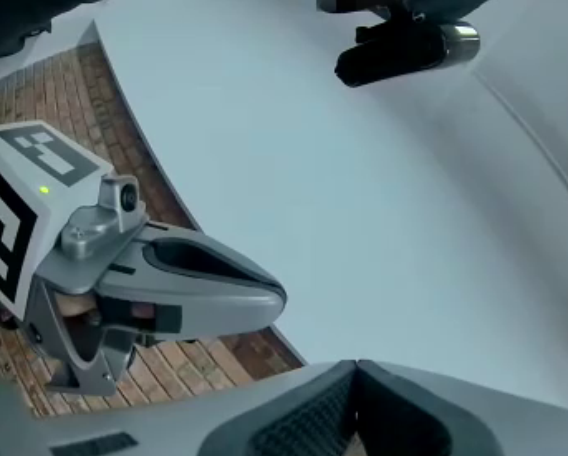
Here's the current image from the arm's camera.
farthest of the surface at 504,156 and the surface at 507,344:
the surface at 504,156
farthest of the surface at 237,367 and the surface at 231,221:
the surface at 231,221
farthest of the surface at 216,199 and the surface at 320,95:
the surface at 320,95
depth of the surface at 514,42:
91.8 cm
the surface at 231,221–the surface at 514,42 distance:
193.2 cm
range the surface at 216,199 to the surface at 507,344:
152.7 cm
